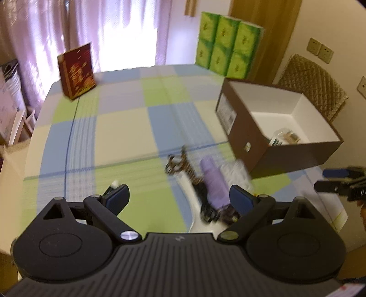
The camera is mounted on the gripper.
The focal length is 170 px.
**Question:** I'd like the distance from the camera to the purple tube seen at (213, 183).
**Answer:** I'd estimate 32.5 cm.

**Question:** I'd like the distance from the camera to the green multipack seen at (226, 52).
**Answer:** I'd estimate 60.4 cm.

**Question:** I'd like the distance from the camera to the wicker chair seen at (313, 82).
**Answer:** I'd estimate 67.2 cm.

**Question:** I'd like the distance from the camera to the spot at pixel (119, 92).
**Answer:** I'd estimate 51.6 cm.

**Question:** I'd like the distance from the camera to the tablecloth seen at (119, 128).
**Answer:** I'd estimate 41.7 cm.

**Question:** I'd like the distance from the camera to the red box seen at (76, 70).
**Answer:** I'd estimate 40.8 cm.

